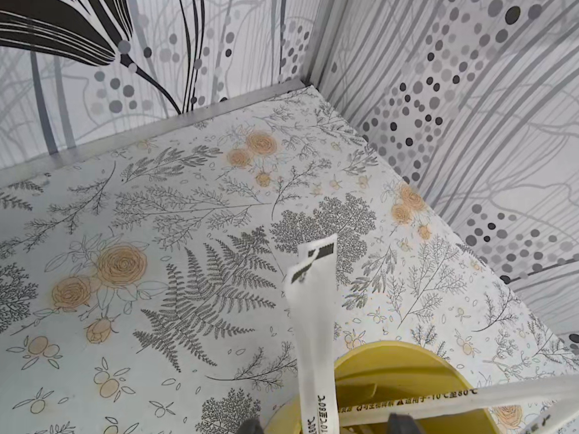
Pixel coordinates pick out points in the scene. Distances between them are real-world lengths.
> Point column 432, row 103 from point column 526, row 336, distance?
Around 31.2 cm.
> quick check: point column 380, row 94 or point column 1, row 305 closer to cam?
Point column 1, row 305.
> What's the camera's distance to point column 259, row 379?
Around 28.9 cm.
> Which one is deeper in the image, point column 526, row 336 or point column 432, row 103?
Point column 432, row 103.
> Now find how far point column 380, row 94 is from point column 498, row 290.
Around 31.4 cm.
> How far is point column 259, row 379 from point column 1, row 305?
Around 20.5 cm.
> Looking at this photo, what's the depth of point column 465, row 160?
Around 45.7 cm.
